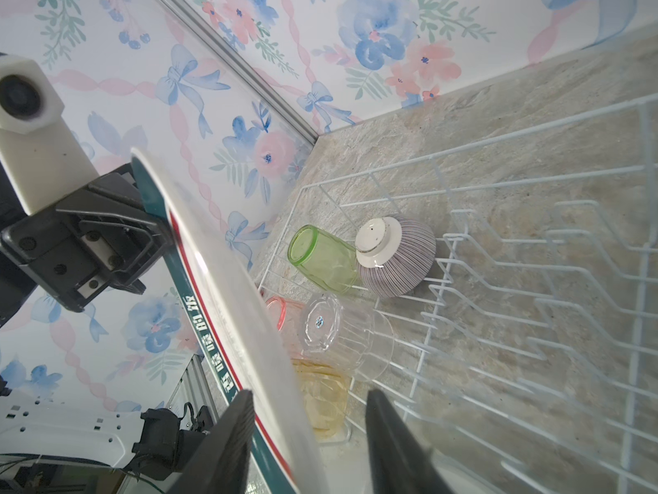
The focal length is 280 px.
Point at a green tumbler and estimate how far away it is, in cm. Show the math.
Position in the image: (320, 254)
Endpoints: (311, 280), (337, 238)
Span in the image = sqrt((337 - 311)**2 + (280 - 238)**2) = 49 px
True span ~ 7.0 cm
Depth = focal length * true span / span in the image = 280 * 7.0 / 49 = 40.0 cm
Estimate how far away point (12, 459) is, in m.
0.386
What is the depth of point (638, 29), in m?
0.315
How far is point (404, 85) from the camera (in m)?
0.555
